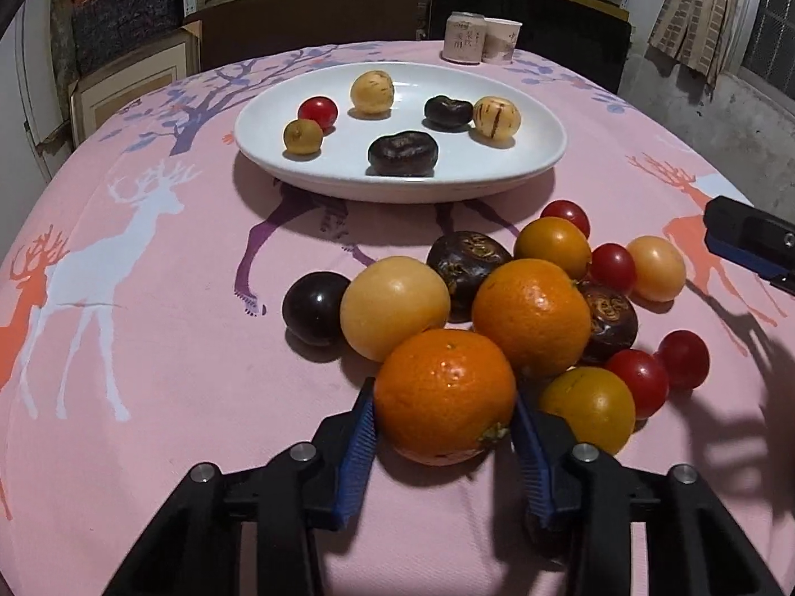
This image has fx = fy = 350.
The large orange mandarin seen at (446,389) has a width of 43mm.
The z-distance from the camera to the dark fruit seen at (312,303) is 125mm.
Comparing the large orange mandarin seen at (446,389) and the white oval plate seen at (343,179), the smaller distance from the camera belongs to the large orange mandarin.
